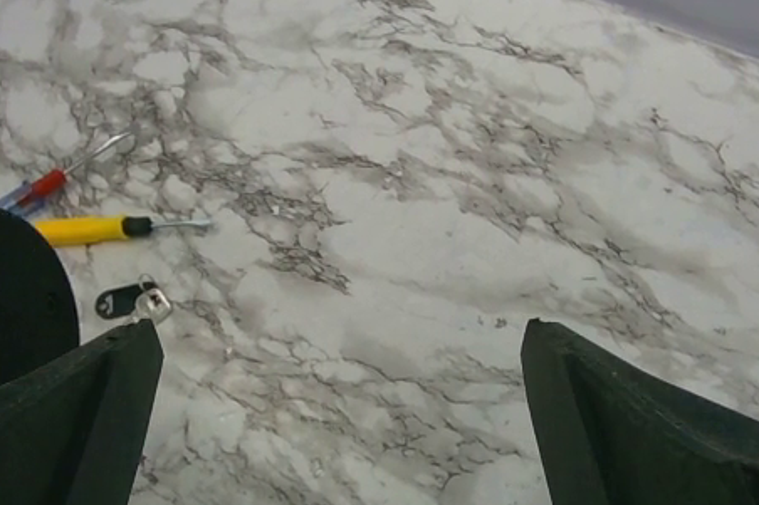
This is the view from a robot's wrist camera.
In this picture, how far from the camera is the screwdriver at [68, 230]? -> From the lens, the screwdriver at [68, 230] is about 19.5 in away.
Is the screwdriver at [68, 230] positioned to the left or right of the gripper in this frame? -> With respect to the fingers, the screwdriver at [68, 230] is located on the left.
